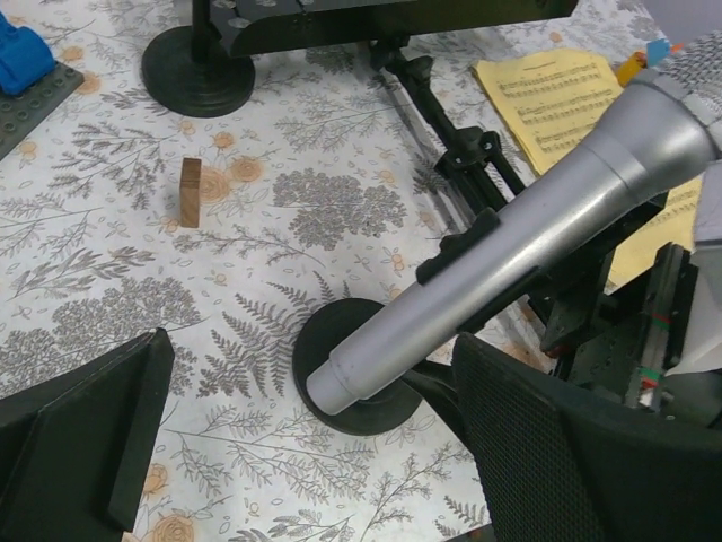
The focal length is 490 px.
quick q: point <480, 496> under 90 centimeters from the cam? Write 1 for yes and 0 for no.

1

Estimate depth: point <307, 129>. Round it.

That's 50 centimeters.

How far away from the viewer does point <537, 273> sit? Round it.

Its depth is about 22 centimeters.

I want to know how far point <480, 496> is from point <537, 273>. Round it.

Just about 25 centimeters.

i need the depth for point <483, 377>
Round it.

Looks like 12 centimeters.

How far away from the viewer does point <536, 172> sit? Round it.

Around 56 centimeters.

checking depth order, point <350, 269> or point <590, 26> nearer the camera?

Point <350, 269> is closest.

